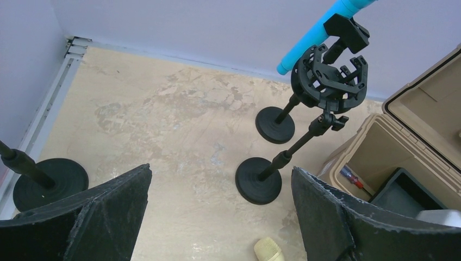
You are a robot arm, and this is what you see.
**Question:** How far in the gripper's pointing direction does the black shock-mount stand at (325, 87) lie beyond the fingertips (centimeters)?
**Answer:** 17.5 centimeters along the approach axis.

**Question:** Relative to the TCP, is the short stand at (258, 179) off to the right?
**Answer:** yes

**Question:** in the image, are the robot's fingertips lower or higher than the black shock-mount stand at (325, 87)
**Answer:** The robot's fingertips are lower in the image.

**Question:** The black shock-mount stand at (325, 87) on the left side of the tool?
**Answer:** no

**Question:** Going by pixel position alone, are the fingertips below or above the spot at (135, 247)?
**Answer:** The fingertips appear above the spot at (135, 247) in the picture.

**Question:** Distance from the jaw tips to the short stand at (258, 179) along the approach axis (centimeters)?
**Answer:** About 19.0 centimeters, forward only.

